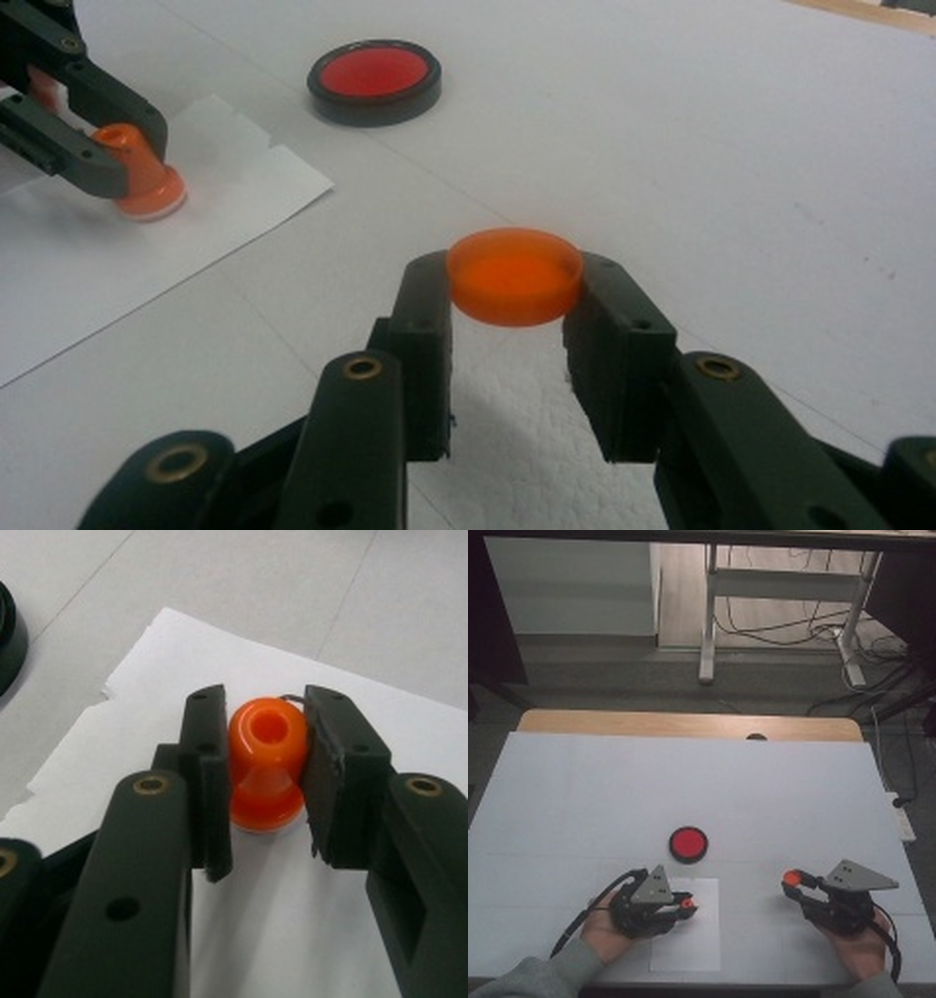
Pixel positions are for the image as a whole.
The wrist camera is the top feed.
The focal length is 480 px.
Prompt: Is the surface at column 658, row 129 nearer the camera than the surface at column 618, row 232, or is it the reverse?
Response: surface at column 618, row 232

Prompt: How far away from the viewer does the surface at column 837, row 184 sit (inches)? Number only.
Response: 7.9

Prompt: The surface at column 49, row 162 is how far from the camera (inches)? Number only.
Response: 6.5

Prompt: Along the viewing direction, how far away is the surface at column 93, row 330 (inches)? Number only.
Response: 6.2

